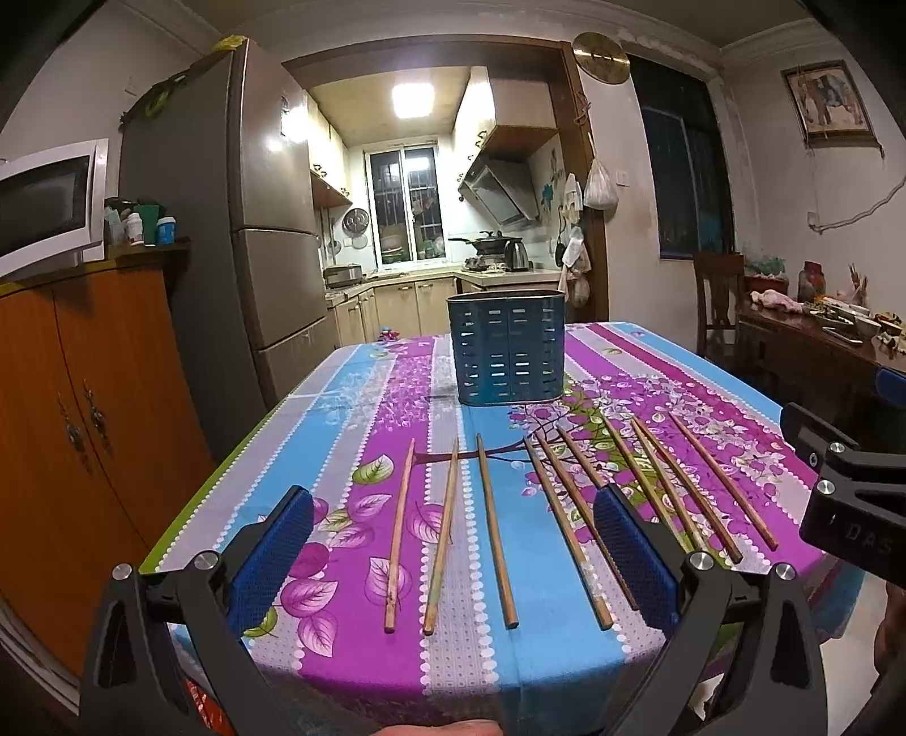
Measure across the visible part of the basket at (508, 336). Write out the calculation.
Actual size ≈ 14.5 cm
Edges: (453, 350), (563, 343)
Size in pixels = √((563 - 453)² + (350 - 343)²) = 110 px
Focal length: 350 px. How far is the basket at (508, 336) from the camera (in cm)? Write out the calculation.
Distance from the camera = focal length × actual size / size in pixels = 350 × 14.5 / 110 = 46.1 cm
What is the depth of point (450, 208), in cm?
342.2
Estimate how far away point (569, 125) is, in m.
1.381
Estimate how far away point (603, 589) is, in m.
0.187
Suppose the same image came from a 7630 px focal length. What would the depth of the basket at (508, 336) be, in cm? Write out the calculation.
Distance from the camera = focal length × actual size / size in pixels = 7630 × 14.5 / 110 = 1005.8 cm
